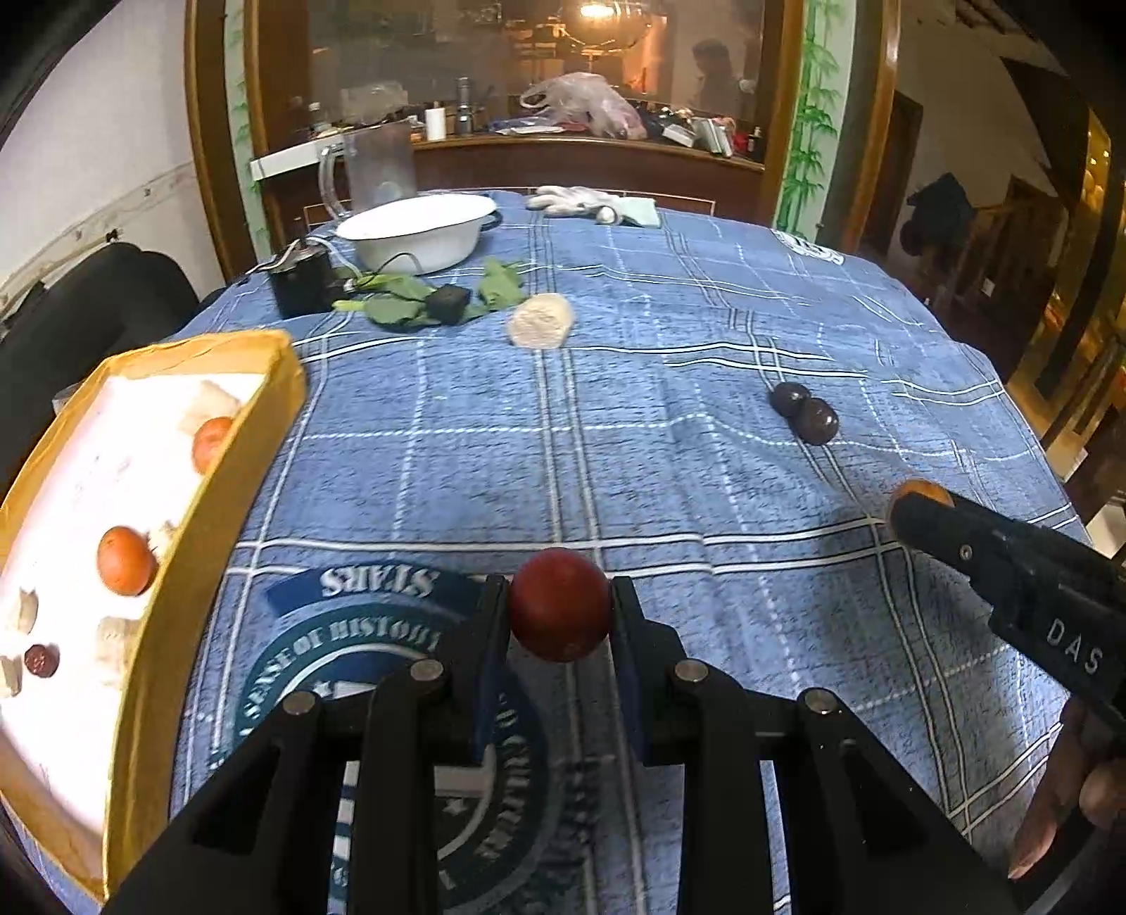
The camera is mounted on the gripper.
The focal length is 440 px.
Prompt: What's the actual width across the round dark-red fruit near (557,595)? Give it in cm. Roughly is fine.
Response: 3

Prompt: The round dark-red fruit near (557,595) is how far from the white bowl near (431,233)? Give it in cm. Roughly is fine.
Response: 32

